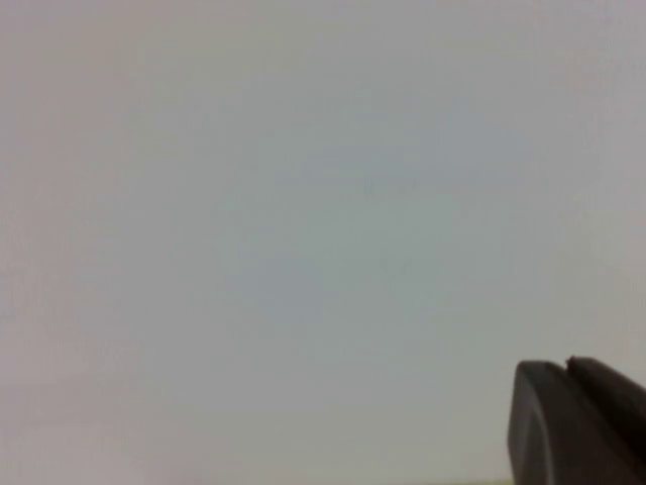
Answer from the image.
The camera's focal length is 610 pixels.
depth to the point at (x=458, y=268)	0.502 meters.
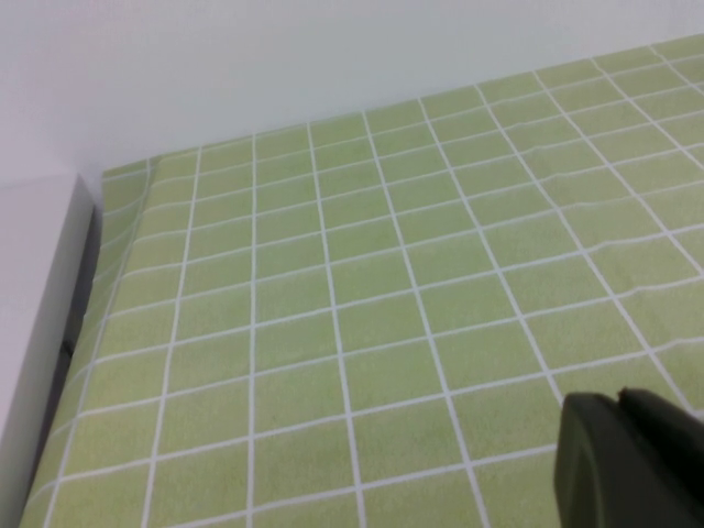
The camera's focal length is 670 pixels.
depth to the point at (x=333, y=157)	0.483 meters.
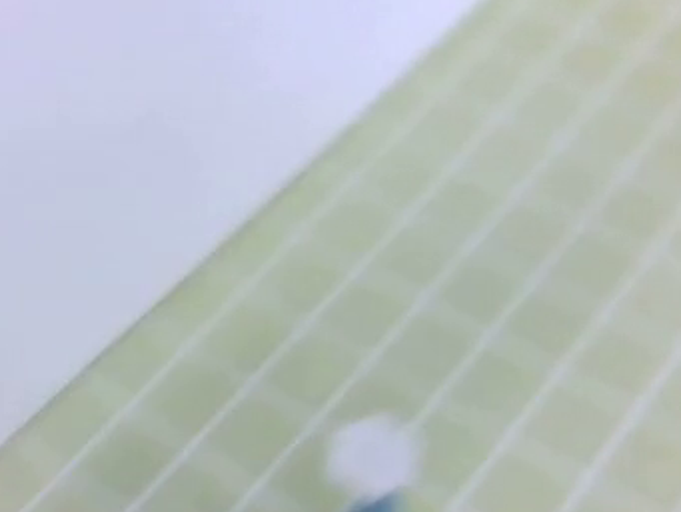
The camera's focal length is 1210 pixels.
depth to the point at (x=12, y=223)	0.459 meters.
